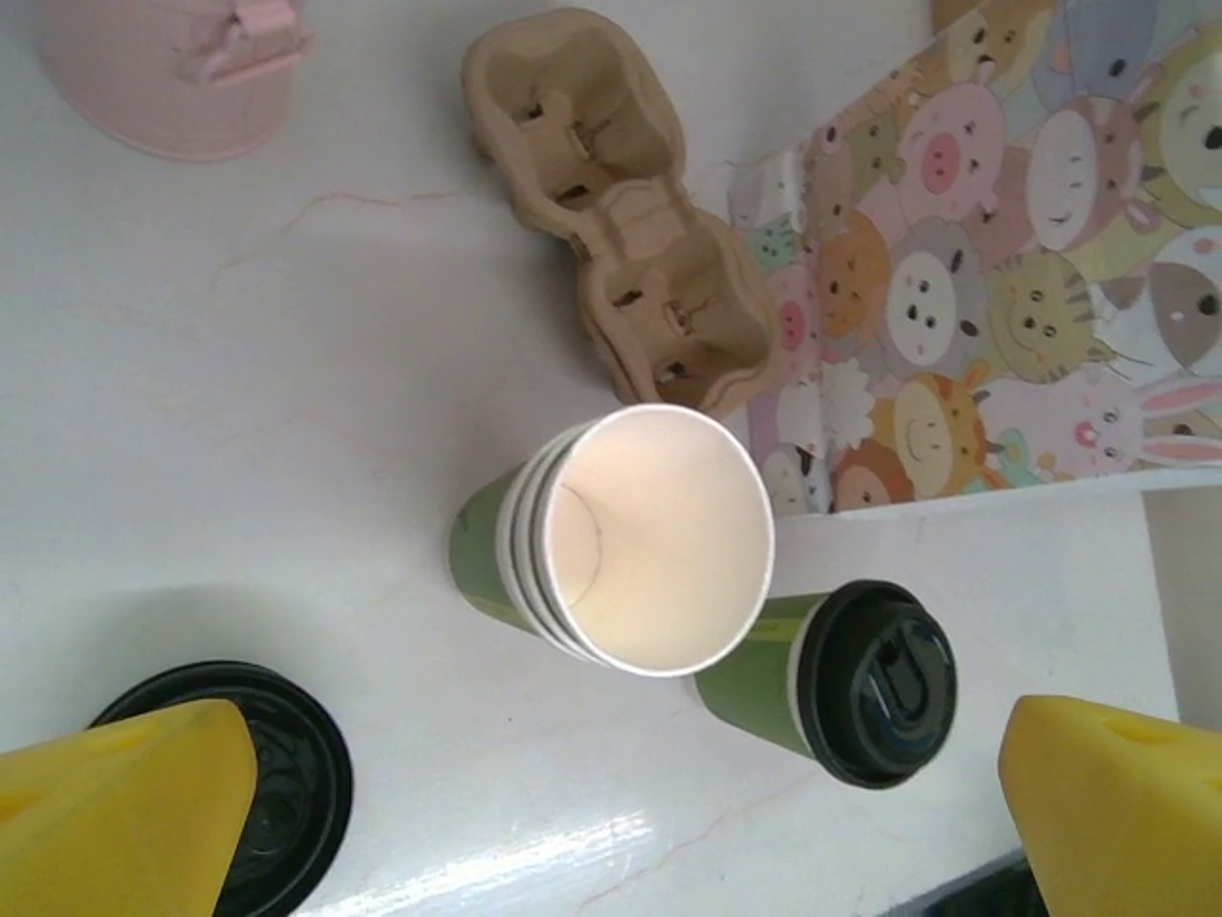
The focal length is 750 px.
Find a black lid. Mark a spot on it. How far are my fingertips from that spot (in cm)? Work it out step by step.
Where the fingertips would meet: pixel (624, 737), depth ≈ 9.4 cm
Black lid: pixel (875, 667), depth ≈ 30.8 cm
Ahead = object depth - fingertip depth = 30.8 - 9.4 = 21.4 cm
Right of the fingertips ≈ 10.7 cm
Down from the fingertips ≈ 5.2 cm
Distance = √(ahead² + right² + down²) = √(21.4² + 10.7² + 5.2²) = 24.5 cm
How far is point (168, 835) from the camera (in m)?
0.08
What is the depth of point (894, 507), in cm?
36.6
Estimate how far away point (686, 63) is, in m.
0.47
